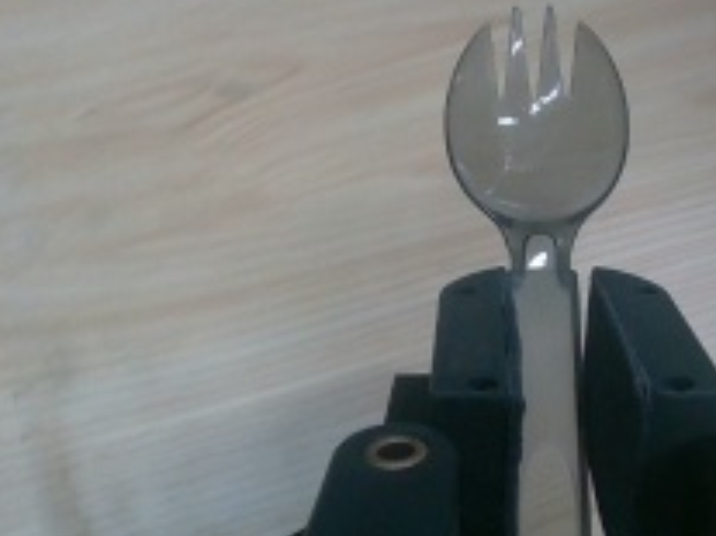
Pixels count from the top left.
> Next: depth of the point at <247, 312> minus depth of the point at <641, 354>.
Seen from the camera, the point at <247, 312> lies further off than the point at <641, 354> by about 3.9 inches.
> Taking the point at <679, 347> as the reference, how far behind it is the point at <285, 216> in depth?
Depth-wise, the point at <285, 216> exceeds the point at <679, 347> by 4.5 inches.
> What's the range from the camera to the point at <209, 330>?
The point at <209, 330> appears at a camera distance of 7.0 inches.
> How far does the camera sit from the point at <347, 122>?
Looking through the camera, the point at <347, 122> is about 8.4 inches away.
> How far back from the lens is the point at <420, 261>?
From the viewpoint of this photo, the point at <420, 261> is 7.3 inches away.
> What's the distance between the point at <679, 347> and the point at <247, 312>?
The segment joining the point at <679, 347> and the point at <247, 312> has a length of 4.5 inches.
